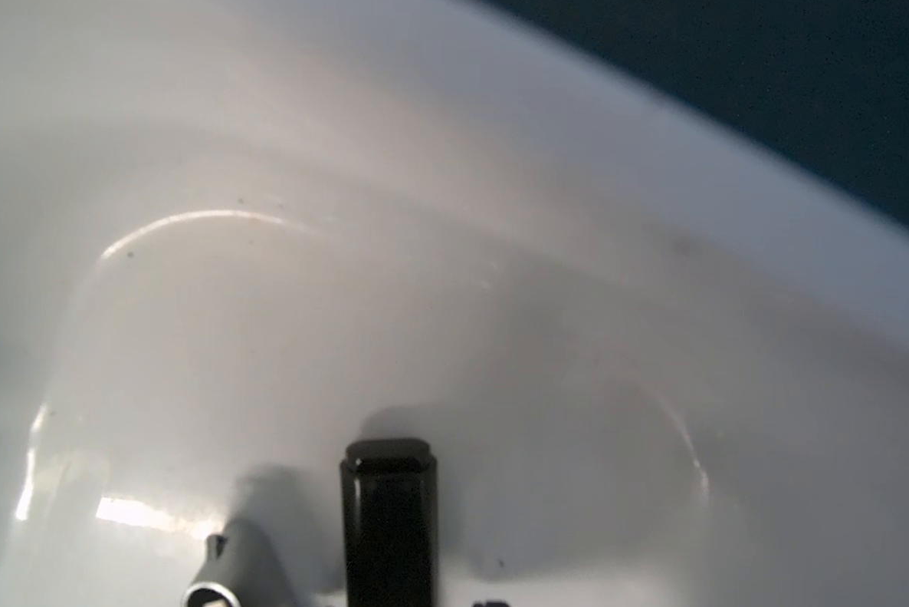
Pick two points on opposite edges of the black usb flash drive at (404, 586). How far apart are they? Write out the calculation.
True size ≈ 1.6 cm
Endpoints: (346, 588), (437, 586)
Size in the image = √((437 − 346)² + (588 − 586)²) = 91 px
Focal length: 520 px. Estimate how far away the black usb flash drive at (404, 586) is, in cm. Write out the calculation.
Distance from the camera = focal length × true size ÷ size in the image = 520 × 1.6 ÷ 91 = 9.1 cm
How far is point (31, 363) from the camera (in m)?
0.086
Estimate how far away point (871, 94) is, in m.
0.094
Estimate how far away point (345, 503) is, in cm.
8.7
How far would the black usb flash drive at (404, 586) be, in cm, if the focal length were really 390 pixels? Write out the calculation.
Distance from the camera = focal length × true size ÷ size in the image = 390 × 1.6 ÷ 91 = 6.9 cm
